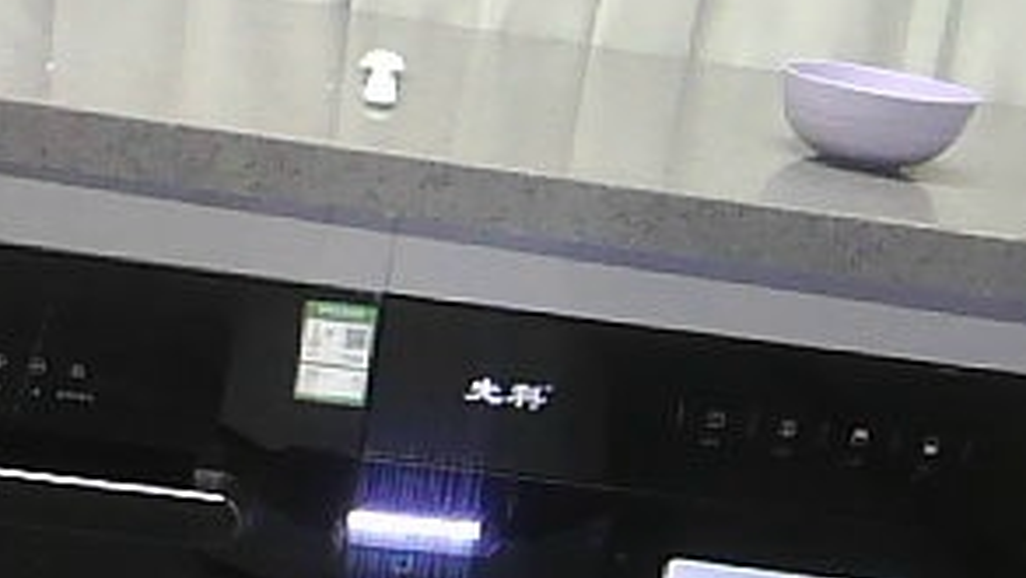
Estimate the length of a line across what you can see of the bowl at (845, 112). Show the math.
Actual span ≈ 11.5 cm
Edge pixels: (784, 102), (960, 131)
Span in the image = √((960 - 784)² + (131 - 102)²) = 178 px
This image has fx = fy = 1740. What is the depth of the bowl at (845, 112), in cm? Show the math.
Distance from the camera = focal length × actual span / span in the image = 1740 × 11.5 / 178 = 112.4 cm
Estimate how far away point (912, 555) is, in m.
1.136
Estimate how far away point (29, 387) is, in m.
1.070
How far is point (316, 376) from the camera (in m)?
1.077
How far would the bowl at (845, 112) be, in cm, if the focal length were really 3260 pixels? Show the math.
Distance from the camera = focal length × actual span / span in the image = 3260 × 11.5 / 178 = 210.6 cm
